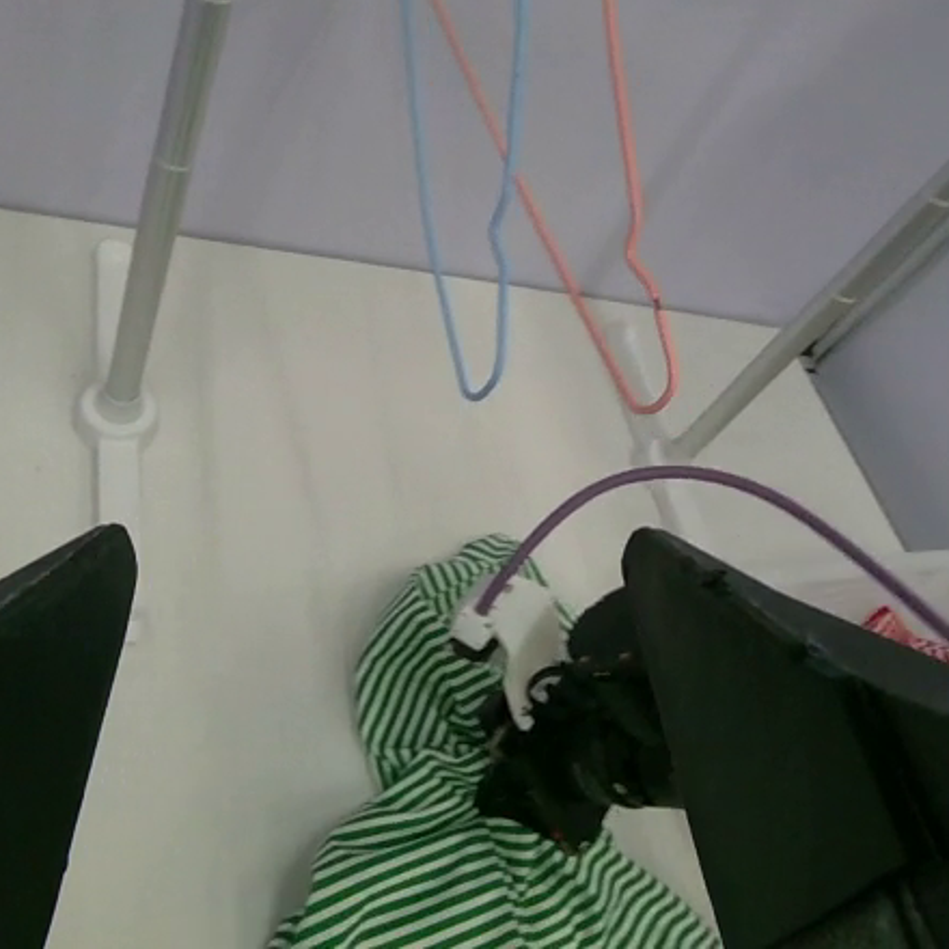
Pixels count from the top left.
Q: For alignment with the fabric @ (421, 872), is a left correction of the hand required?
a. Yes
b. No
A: b
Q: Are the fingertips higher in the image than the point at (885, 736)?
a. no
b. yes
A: b
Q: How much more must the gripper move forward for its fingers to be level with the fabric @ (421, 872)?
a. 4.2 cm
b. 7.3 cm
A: a
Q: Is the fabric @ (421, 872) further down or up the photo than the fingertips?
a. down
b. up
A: a
